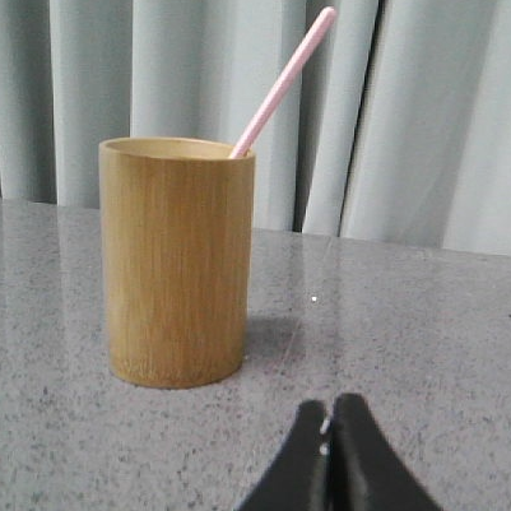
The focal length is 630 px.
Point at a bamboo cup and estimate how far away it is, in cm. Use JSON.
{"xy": [176, 199], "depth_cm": 31.3}
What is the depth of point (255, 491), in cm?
8.1
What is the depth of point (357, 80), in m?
0.650
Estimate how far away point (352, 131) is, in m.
0.669
